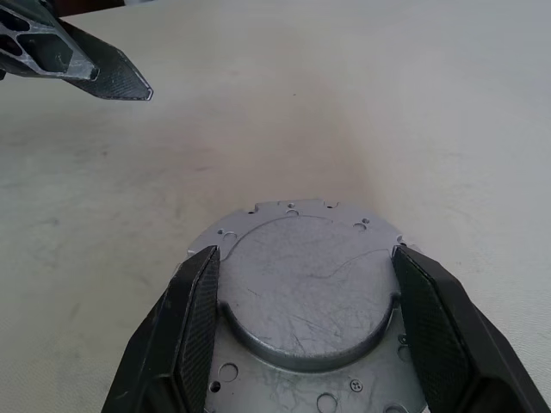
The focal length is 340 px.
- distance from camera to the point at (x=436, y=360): 7.3 cm
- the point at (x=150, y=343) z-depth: 6.6 cm
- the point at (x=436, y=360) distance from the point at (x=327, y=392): 2.6 cm
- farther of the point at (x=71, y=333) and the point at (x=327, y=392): The point at (x=71, y=333)
